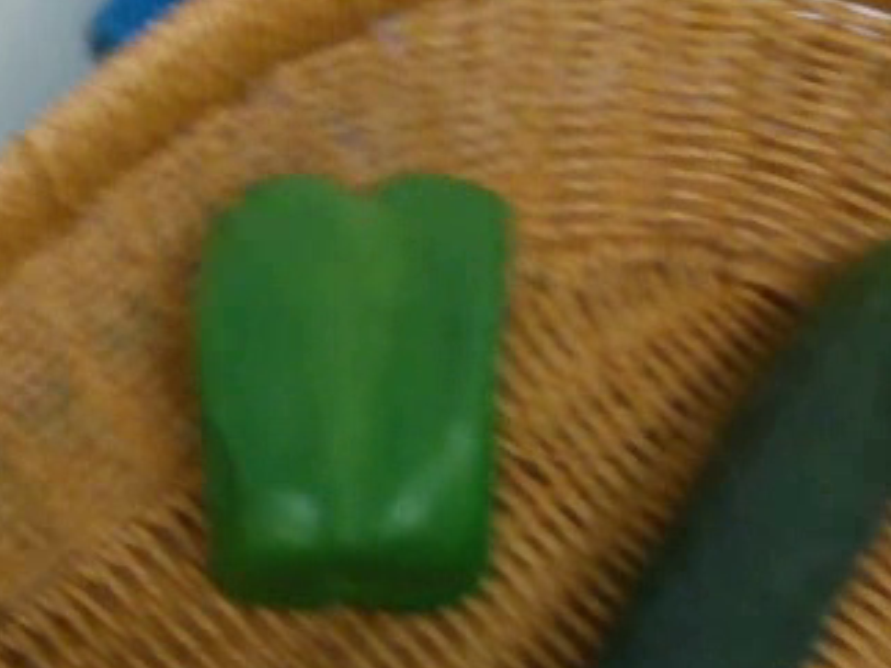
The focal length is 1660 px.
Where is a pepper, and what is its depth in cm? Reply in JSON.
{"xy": [354, 393], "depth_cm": 30.2}
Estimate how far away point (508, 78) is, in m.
0.359
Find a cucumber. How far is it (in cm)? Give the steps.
Position in the image: (726, 639)
Opposite edges: (647, 569), (811, 655)
Size in pixels = √((811 - 647)² + (655 - 569)²) = 185 px
True size ≈ 3.4 cm
Distance = focal length × true size / size in pixels = 1660 × 3.4 / 185 = 30.5 cm
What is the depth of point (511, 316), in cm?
37.1
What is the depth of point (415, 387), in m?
0.303
